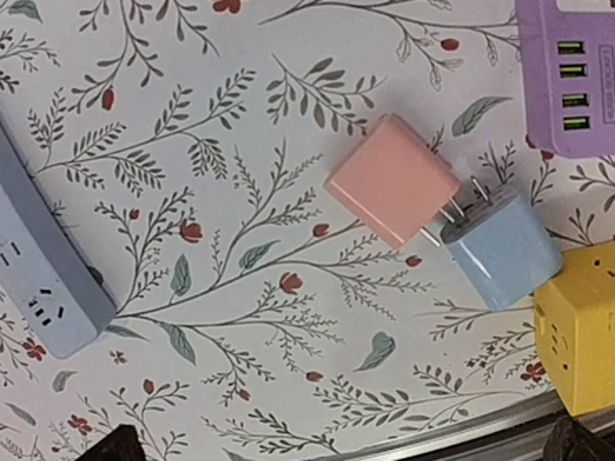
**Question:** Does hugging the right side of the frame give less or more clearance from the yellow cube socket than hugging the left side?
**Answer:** less

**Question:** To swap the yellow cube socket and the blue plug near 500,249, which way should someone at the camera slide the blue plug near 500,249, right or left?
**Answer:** right

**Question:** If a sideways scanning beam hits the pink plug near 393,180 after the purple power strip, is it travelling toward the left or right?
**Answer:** left

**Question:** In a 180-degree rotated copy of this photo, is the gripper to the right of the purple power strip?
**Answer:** yes

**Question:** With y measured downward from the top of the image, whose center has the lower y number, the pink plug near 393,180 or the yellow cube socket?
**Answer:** the pink plug

